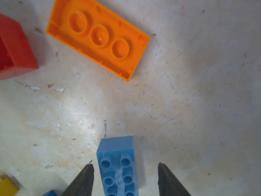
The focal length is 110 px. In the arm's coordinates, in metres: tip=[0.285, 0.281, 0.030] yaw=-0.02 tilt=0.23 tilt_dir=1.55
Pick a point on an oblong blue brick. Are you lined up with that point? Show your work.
Oblong blue brick: at (117, 166)
Going straight down, the gripper lands at: (127, 166)
Gap right in the image ≈ -0.008 m
Gap up in the image ≈ 0.002 m
Image right, in the arm's axes = (cos(yaw), sin(yaw)) = (cos(-0.02), sin(-0.02)) = (1.000, -0.020)
Image up, in the arm's axes = (-sin(yaw), cos(yaw)) = (0.020, 1.000)
Move = gap right × image right + gap up × image up = -0.008 × (1.000, -0.020) + 0.002 × (0.020, 1.000) = (-0.008, 0.002) m
Goal = tip + move = (0.285, 0.281) + (-0.008, 0.002) = (0.277, 0.283) m
Length of the move = √((-0.008)² + 0.002²) = 0.008 m
Lined up (within 0.02 m)? 0.008 < 0.02, so yes
